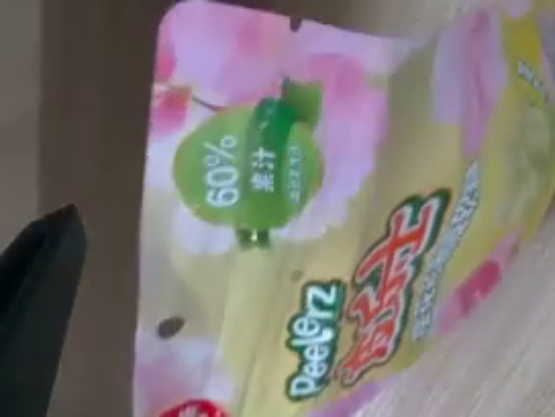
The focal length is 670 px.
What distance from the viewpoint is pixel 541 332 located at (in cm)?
34.7

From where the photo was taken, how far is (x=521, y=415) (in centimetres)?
37.0

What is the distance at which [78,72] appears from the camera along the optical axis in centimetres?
43.8

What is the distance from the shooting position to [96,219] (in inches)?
20.17

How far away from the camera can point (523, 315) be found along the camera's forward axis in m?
0.349

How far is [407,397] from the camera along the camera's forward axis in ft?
1.339

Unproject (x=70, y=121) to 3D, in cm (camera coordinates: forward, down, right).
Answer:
(45.3, -5.7, -13.7)

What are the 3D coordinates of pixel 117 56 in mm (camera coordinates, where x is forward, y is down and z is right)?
(447, -99, -104)

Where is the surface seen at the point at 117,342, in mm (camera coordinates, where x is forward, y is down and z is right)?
(558, 112, -134)

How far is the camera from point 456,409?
39.3cm

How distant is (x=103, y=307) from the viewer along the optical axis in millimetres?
554

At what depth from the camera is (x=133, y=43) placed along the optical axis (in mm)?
434
